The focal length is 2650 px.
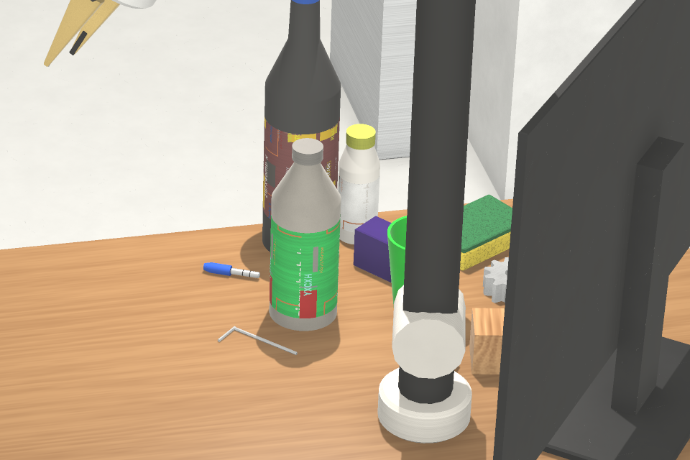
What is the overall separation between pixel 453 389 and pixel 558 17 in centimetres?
167.7

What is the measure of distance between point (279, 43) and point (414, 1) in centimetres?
52.8

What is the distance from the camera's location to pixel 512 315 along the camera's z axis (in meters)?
2.15

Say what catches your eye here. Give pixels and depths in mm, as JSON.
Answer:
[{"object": "plug", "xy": [228, 270], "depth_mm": 2687}, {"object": "bottle", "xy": [305, 242], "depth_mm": 2560}]

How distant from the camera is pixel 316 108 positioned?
262.9cm

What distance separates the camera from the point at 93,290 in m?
2.66

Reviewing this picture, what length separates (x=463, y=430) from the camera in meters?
2.48

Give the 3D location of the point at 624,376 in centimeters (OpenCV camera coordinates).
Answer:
(26.2, 13.7, 248.1)

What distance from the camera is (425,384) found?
2.45m

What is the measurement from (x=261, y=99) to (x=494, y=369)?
2.00 meters

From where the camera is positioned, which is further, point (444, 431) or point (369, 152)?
point (369, 152)

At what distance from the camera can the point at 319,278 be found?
101.82 inches

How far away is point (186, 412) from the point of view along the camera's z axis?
2.50m

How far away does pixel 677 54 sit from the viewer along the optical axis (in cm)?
239.3

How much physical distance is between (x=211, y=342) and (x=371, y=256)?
0.20 metres

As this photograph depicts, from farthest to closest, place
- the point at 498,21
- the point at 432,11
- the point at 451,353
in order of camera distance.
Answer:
the point at 498,21
the point at 451,353
the point at 432,11

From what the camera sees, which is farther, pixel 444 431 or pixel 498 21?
pixel 498 21

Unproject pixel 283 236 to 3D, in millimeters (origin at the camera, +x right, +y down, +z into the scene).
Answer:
(-59, 6, 2564)
